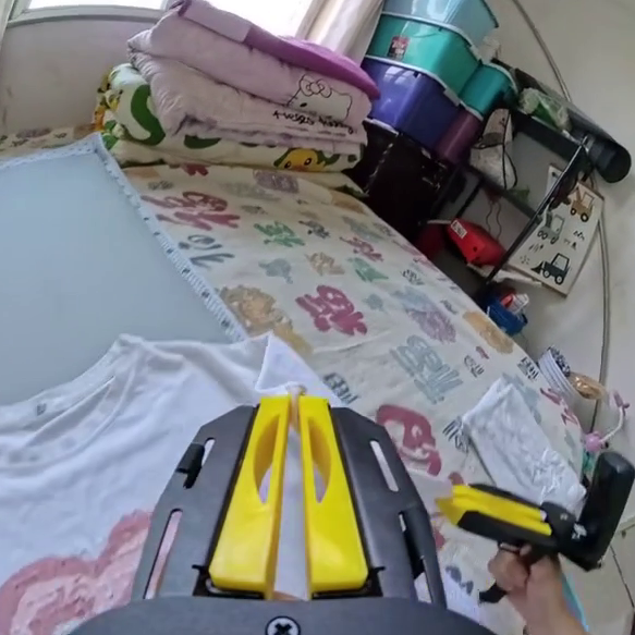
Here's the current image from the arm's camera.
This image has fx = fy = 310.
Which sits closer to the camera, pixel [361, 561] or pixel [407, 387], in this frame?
Pixel [361, 561].

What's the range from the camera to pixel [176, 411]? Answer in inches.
13.5 in.

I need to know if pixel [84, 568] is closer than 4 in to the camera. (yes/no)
No.

